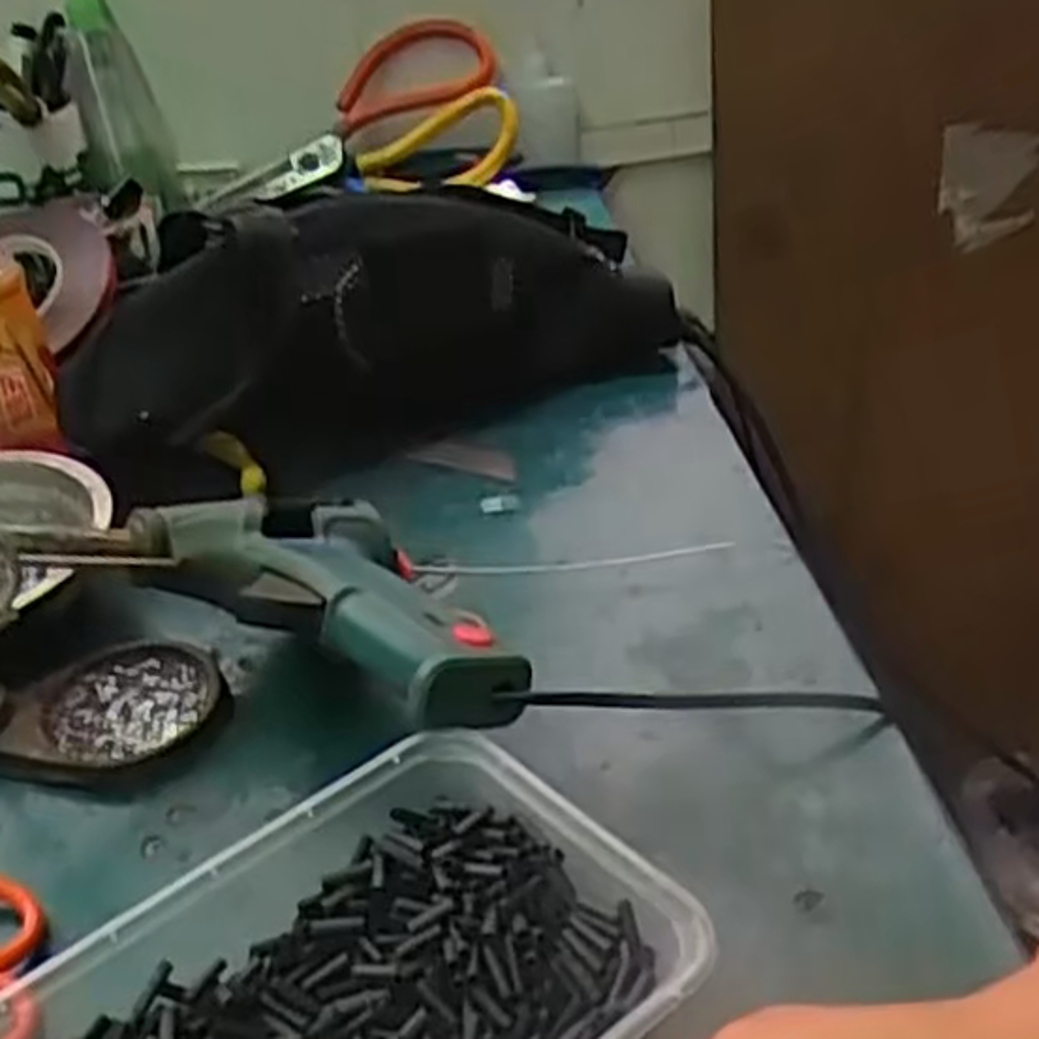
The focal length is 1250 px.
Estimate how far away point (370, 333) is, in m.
0.53
